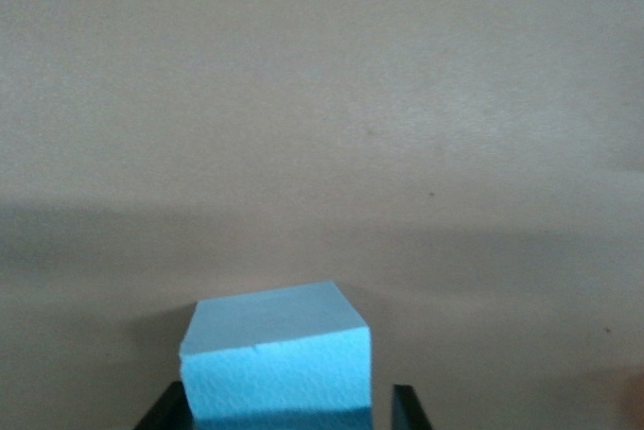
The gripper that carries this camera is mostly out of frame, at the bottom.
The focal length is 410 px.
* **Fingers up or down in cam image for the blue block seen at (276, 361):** up
